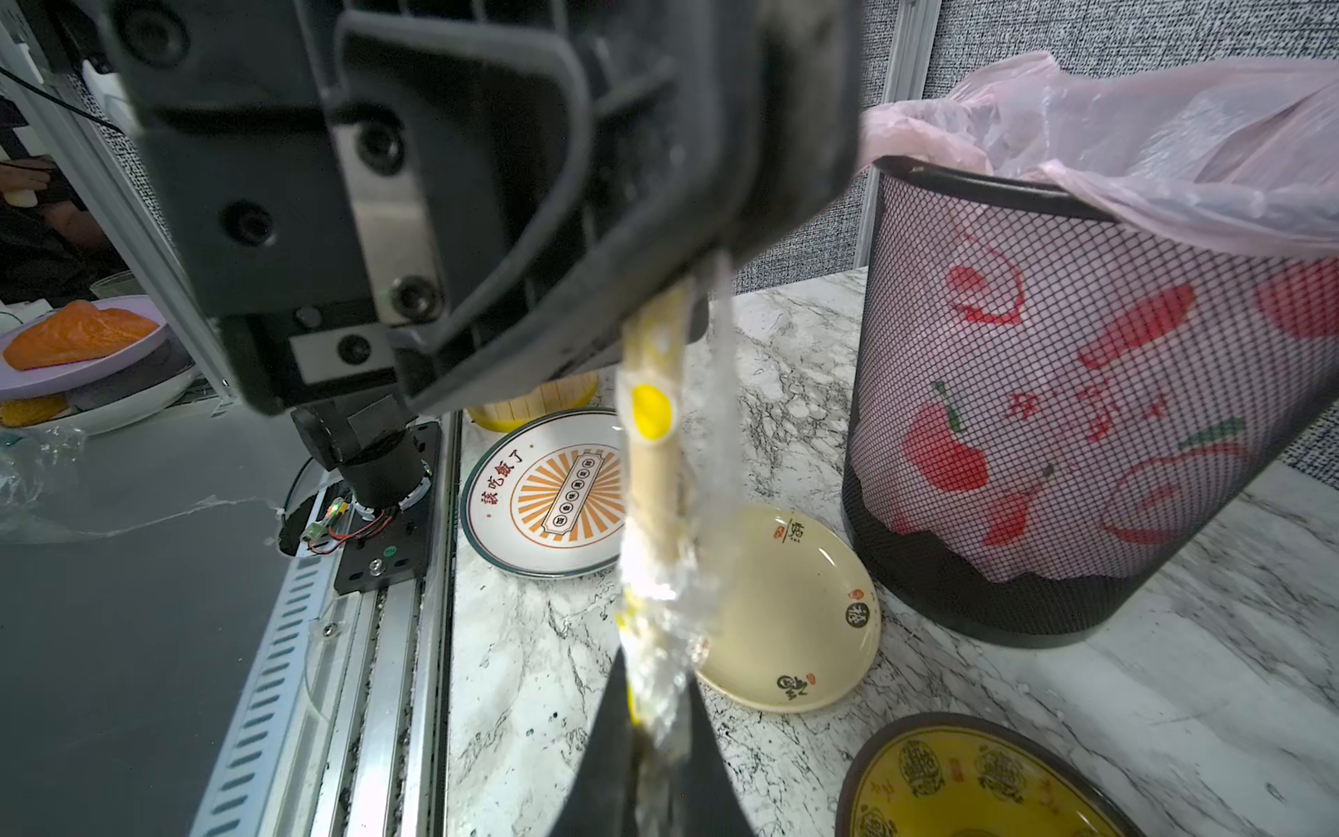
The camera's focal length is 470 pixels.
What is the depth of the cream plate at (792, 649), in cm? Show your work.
Actual size ≈ 13.8 cm
Opposite edges: (774, 711), (823, 525)
Apparent size = √((823 − 774)² + (711 − 525)²) = 192 px
Distance from the camera = focal length × actual size ÷ apparent size = 470 × 13.8 ÷ 192 = 33.8 cm
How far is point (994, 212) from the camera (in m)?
0.195
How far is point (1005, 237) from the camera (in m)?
0.197
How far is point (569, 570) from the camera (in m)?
0.376
